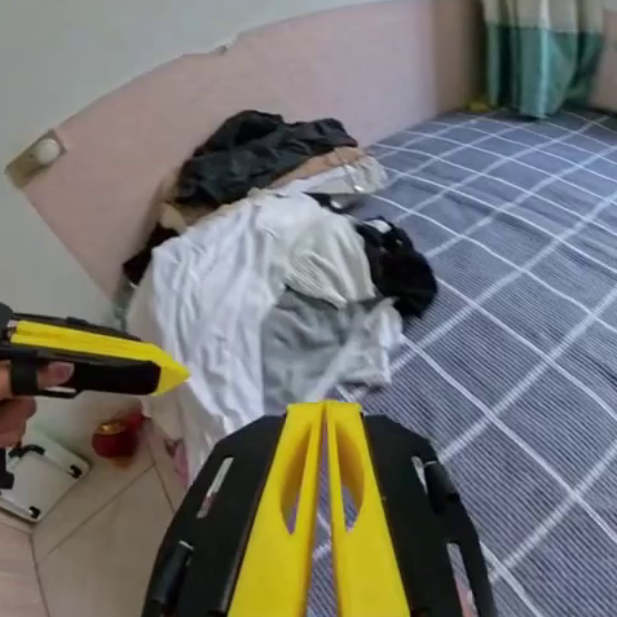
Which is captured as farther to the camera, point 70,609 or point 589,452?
point 70,609

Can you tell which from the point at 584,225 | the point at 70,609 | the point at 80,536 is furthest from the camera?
the point at 80,536

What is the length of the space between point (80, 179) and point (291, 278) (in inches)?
33.49

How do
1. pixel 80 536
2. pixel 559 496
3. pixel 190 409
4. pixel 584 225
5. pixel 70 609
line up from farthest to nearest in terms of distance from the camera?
pixel 80 536 > pixel 70 609 > pixel 584 225 > pixel 190 409 > pixel 559 496

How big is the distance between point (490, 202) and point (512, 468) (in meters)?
0.807

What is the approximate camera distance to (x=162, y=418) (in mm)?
713

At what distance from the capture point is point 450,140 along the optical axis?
140.4cm

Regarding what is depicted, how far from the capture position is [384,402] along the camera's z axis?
63.6 cm

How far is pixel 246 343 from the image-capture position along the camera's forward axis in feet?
2.241

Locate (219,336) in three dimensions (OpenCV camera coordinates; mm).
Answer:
(-168, 49, 673)

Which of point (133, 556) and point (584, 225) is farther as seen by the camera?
point (133, 556)

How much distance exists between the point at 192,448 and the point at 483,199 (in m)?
1.033

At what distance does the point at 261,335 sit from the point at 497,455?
0.480 meters

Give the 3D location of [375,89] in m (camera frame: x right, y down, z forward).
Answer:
(0.261, -0.955, 1.441)

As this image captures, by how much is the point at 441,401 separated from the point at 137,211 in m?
1.140

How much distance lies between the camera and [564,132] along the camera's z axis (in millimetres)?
1277

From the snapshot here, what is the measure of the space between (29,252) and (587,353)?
5.132ft

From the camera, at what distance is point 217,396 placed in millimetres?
643

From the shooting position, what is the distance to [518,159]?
1.162 metres

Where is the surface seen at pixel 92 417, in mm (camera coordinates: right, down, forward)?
(-1027, 447, 1482)

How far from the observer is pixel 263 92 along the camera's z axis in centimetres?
123.0

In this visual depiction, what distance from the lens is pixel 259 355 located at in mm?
689
